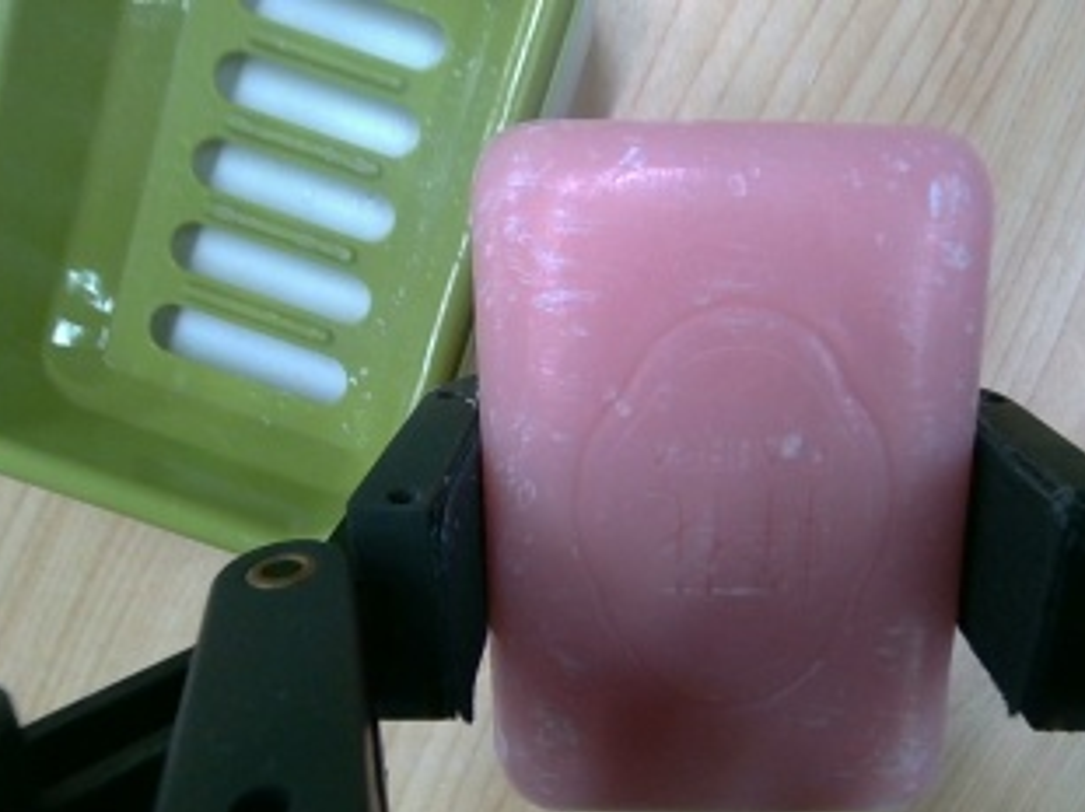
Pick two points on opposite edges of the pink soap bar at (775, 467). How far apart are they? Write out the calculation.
Actual size ≈ 4.4 cm
Edge pixels: (488, 467), (967, 467)
Size in pixels = 967 - 488 = 479 px
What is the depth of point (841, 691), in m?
0.074
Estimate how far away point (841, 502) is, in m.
0.068
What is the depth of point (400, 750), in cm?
17.8
